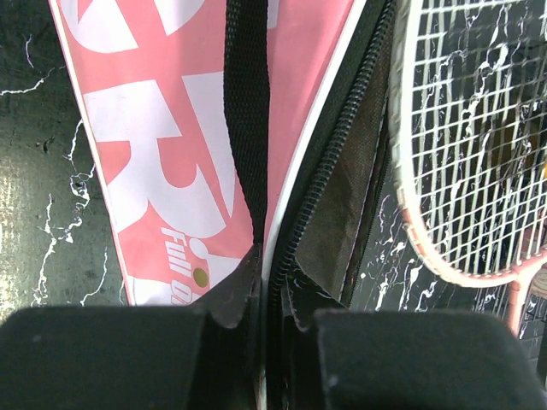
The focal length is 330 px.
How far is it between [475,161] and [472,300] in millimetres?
198

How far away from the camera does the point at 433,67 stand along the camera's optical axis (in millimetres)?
331

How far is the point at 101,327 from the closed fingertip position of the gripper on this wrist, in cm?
11.8

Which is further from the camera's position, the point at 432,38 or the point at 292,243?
the point at 432,38

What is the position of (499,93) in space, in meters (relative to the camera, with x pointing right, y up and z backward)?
(0.265, 0.135, -0.388)

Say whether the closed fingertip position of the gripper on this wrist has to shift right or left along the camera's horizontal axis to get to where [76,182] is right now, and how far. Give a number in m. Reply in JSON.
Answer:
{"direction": "left", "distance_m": 0.126}

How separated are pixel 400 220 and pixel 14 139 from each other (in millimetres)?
334

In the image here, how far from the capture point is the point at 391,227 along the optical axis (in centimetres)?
35.3

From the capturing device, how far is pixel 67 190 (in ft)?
0.69

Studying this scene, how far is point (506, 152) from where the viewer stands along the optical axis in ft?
1.38

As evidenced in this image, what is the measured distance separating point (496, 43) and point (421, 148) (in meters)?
0.15

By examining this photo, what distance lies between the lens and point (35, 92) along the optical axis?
193 mm

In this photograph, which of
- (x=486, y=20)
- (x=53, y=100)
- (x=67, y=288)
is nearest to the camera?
(x=53, y=100)

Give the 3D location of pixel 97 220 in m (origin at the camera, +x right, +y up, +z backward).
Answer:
(-0.120, -0.009, -0.223)

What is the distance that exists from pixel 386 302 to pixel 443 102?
22.6cm

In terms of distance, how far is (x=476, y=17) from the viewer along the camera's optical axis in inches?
13.53

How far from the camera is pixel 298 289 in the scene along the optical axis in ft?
0.31

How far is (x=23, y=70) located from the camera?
18.8 centimetres

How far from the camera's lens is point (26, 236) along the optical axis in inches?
8.12

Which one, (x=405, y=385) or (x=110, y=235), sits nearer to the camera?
(x=405, y=385)

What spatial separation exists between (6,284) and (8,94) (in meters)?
0.12

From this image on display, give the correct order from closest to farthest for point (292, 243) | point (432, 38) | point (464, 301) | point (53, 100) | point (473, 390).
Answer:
point (473, 390), point (292, 243), point (53, 100), point (432, 38), point (464, 301)

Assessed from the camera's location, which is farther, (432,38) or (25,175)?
(432,38)

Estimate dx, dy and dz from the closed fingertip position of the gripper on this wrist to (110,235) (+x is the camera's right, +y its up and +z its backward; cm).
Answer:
(-11.1, 0.1, -7.9)

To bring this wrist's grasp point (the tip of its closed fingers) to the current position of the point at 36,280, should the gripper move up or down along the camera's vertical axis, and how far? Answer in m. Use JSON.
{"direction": "down", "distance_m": 0.028}

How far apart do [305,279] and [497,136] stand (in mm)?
418

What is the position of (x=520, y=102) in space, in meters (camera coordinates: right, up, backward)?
(0.307, 0.133, -0.411)
